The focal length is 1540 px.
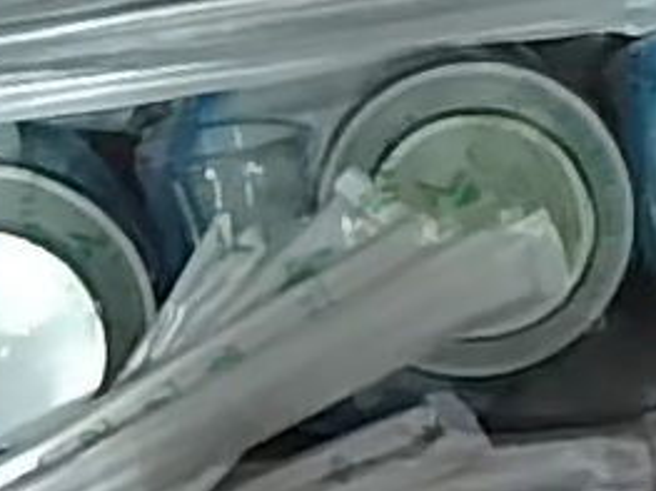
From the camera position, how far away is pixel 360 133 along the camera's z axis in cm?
51.1

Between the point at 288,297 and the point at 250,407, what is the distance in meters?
0.04

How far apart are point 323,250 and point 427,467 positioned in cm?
9.8

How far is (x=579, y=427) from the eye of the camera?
1.941 ft

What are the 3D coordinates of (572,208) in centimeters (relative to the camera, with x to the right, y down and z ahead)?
(7.8, -1.2, 49.0)

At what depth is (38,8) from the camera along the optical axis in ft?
1.59

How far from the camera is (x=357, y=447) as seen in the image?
534mm

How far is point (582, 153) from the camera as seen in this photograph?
49.5 centimetres

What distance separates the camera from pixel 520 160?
489mm

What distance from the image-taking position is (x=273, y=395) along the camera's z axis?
49.6 centimetres

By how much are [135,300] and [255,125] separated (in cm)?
7.6

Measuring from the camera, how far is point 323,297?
1.611ft

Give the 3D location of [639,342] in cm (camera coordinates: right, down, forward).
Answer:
(11.7, 3.6, 57.9)

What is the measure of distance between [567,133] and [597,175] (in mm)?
17

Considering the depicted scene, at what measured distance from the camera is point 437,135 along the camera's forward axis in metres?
0.49

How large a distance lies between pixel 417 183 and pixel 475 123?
2.7cm

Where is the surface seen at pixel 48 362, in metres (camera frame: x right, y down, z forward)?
(-0.102, 0.043, 0.565)

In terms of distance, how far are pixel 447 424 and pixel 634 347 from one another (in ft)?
0.28
